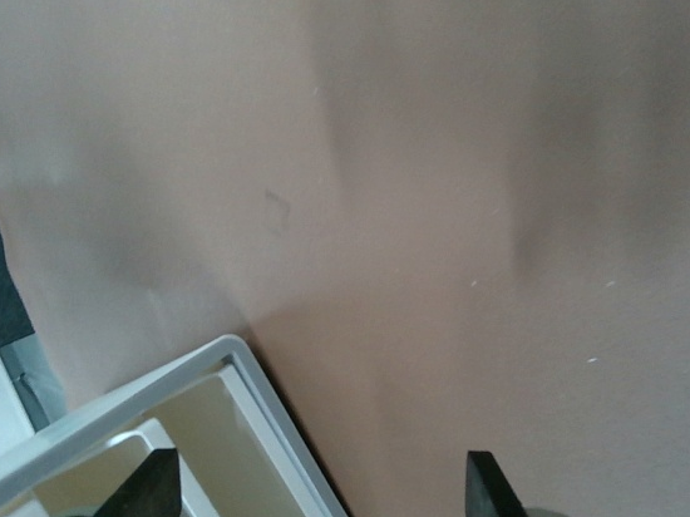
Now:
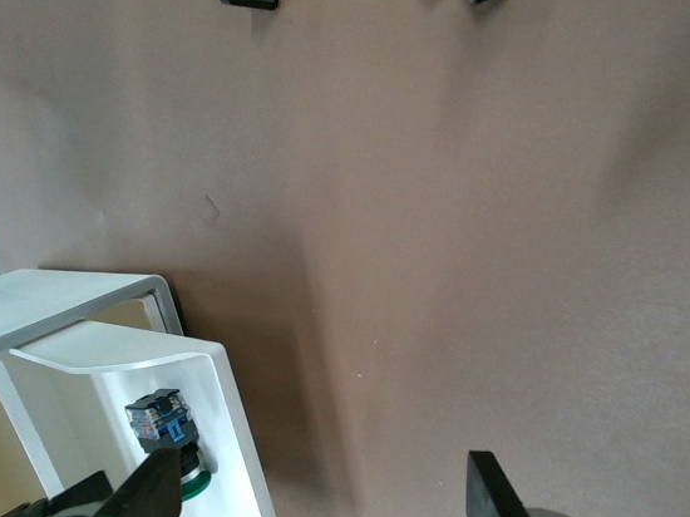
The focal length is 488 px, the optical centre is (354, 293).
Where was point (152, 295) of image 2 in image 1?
[231, 365]
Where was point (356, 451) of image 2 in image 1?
[617, 506]
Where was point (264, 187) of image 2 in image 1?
[346, 129]
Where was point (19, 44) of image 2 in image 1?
[32, 137]
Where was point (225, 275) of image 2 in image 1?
[320, 297]
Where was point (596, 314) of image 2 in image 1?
out of view
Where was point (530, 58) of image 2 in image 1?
out of view
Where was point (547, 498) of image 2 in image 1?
out of view
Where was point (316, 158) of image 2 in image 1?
[419, 27]
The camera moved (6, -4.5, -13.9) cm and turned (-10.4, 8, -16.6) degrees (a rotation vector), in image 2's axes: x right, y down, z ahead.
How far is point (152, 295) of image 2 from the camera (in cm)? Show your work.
Match in image 1: (231, 365)
Lens distortion: small
With the camera's turn undone = (231, 365) rotated by (10.4, -8, 16.6) degrees = (153, 228)
Shift in y = 228 - 295 = -67 px
Pixels from centre = 228 - 293 = -65 px
Depth = (focal length * move down - pixels from centre * move ahead) / shift = (488 * (-4.5) - (-65) * (-13.9)) / (-67) = (-2196 - 903.5) / (-67) = -3099.5 / (-67) = 46.3 cm
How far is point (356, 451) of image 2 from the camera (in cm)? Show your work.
Match in image 1: (617, 506)
Lens distortion: small
With the camera's turn undone = (617, 506) rotated by (10.4, -8, 16.6) degrees = (471, 448)
Shift in x = 471 - 356 = 115 px
Pixels from centre = 471 - 354 = 117 px
Depth = (focal length * move right - pixels from centre * move ahead) / shift = (488 * 6 - 117 * (-13.9)) / 115 = (2928 - (-1626.3)) / 115 = 4554.3 / 115 = 39.6 cm
